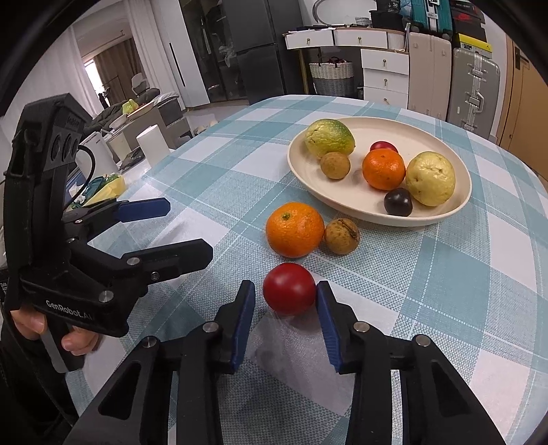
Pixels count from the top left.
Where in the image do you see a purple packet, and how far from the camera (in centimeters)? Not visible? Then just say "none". none
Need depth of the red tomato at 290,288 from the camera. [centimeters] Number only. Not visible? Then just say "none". 11.4
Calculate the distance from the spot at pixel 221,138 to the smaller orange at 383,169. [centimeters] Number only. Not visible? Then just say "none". 30.5
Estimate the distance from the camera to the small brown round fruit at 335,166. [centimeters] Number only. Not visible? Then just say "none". 19.3
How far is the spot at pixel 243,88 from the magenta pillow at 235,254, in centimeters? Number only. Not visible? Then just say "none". none
